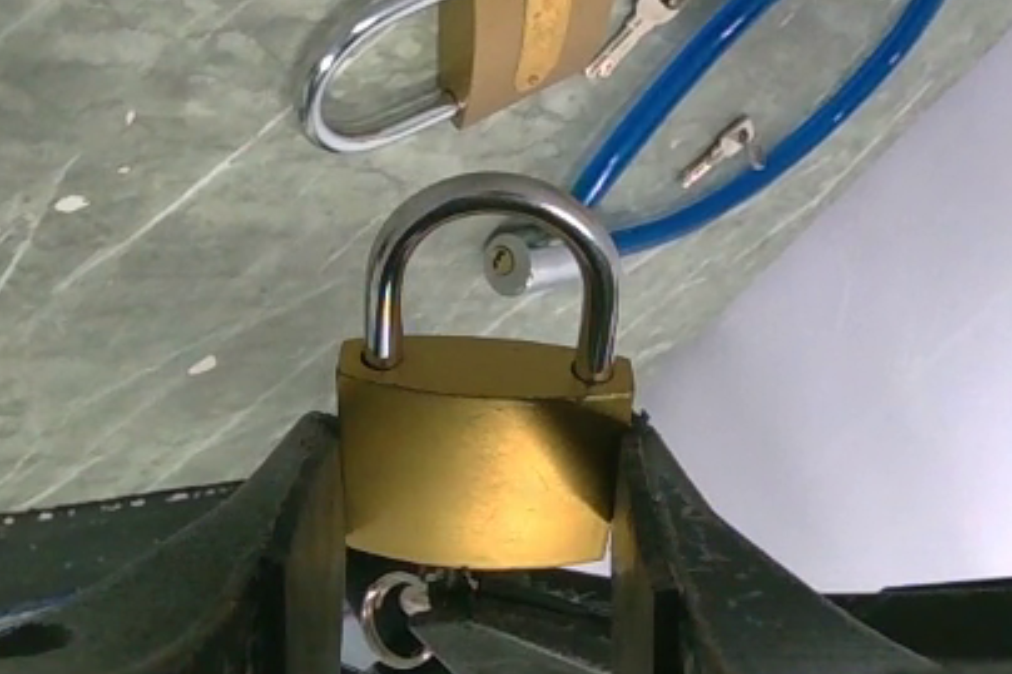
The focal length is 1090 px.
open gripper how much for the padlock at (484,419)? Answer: approx. 3.7 cm
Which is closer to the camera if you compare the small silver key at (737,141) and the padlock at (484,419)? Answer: the padlock
